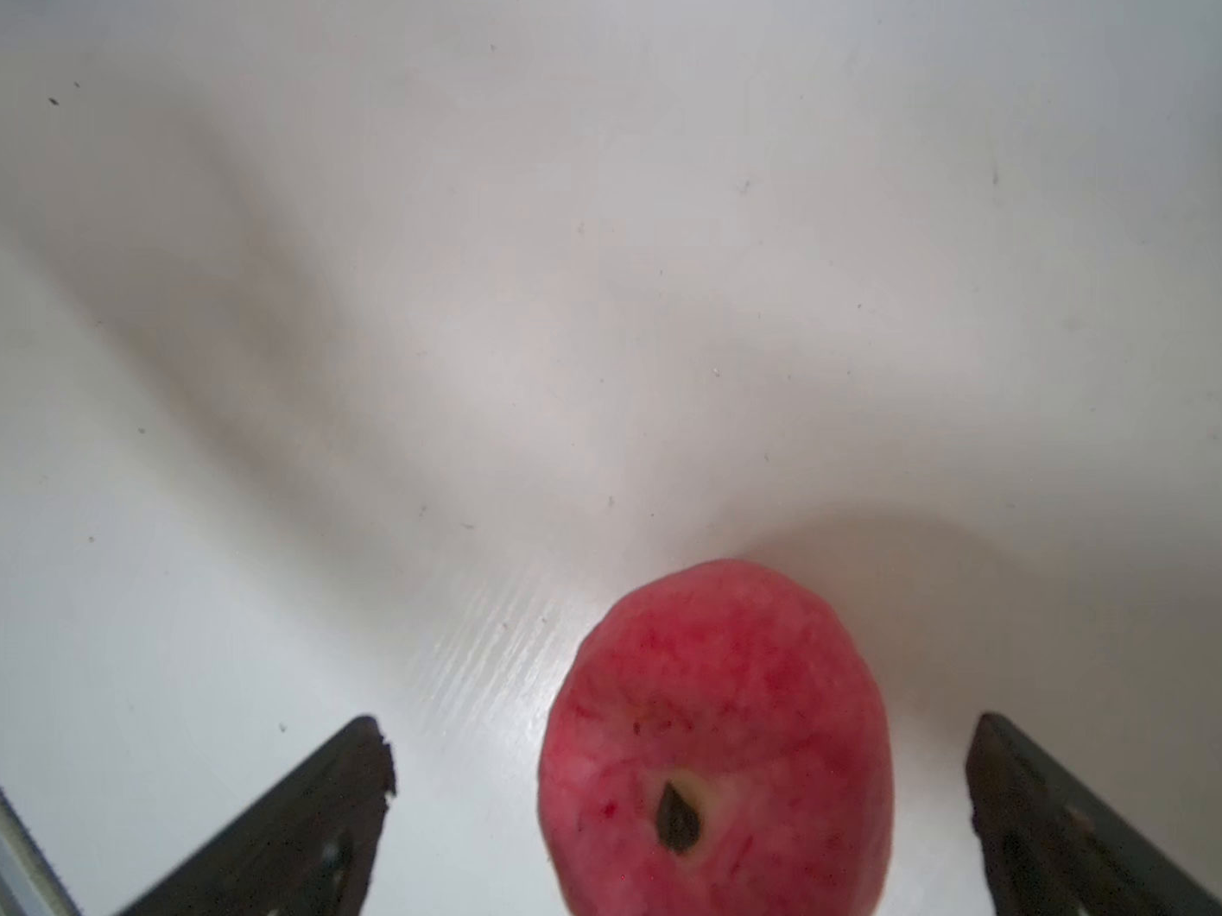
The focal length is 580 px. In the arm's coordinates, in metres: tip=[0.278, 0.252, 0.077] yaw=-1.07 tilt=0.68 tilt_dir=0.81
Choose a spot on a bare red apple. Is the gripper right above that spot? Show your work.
Bare red apple: pixel (718, 767)
Where the gripper would land: (669, 754)
Gap right in the picture ≈ 0.008 m
Gap up in the picture ≈ -0.002 m
Picture right, in the arm's axes = (cos(yaw), sin(yaw)) = (cos(-1.07), sin(-1.07)) = (0.480, -0.877)
Picture up, in the arm's axes = (-sin(yaw), cos(yaw)) = (0.877, 0.480)
Move = gap right × picture right + gap up × picture up = 0.008 × (0.480, -0.877) + (-0.002) × (0.877, 0.480) = (0.002, -0.008) m
New position = tip + move = (0.278, 0.252) + (0.002, -0.008) = (0.280, 0.244) m
Distance to move = √(0.002² + (-0.008)²) = 0.008 m
Lined up (within 0.02 m)? 0.008 < 0.02, so yes
